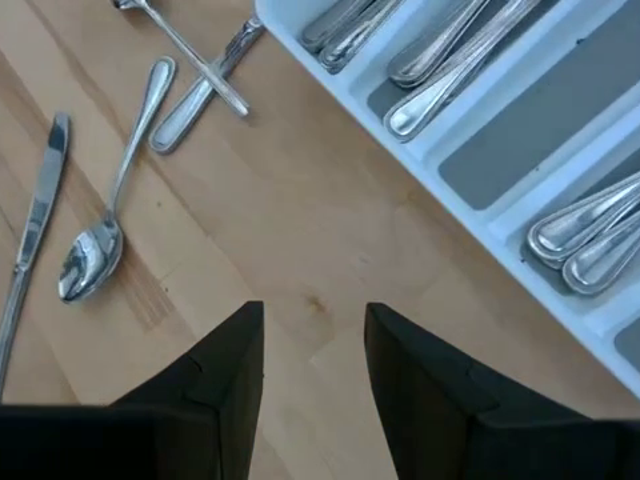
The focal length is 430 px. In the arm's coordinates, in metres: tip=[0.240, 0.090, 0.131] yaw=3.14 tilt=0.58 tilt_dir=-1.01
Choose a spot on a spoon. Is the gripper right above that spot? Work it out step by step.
Spoon: pixel (94, 255)
Spot straight below the gripper: (377, 306)
Error right in the image ~ -0.177 m
Error up in the image ~ 0.032 m
Image right, in the arm's axes = (cos(yaw), sin(yaw)) = (cos(3.14), sin(3.14)) = (-1.000, 0.002)
Image up, in the arm's axes = (-sin(yaw), cos(yaw)) = (-0.002, -1.000)
Move = error right * image right + error up * image up = -0.177 * (-1.000, 0.002) + 0.032 * (-0.002, -1.000) = (0.177, -0.032) m
New position = tip + move = (0.240, 0.090) + (0.177, -0.032) = (0.417, 0.058) m
Distance to move = sqrt(0.177**2 + (-0.032)**2) = 0.180 m
Lined up (within 0.02 m)? 0.180 >= 0.02, so no
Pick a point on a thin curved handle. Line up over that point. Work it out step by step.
Thin curved handle: pixel (162, 74)
Spot straight below the gripper: (377, 306)
Error right in the image ~ -0.142 m
Error up in the image ~ 0.161 m
Image right, in the arm's axes = (cos(yaw), sin(yaw)) = (cos(3.14), sin(3.14)) = (-1.000, 0.002)
Image up, in the arm's axes = (-sin(yaw), cos(yaw)) = (-0.002, -1.000)
Move = error right * image right + error up * image up = -0.142 * (-1.000, 0.002) + 0.161 * (-0.002, -1.000) = (0.142, -0.161) m
New position = tip + move = (0.240, 0.090) + (0.142, -0.161) = (0.382, -0.071) m
Distance to move = sqrt(0.142**2 + (-0.161)**2) = 0.215 m
Lined up before moving (within 0.02 m)? 0.215 >= 0.02, so no
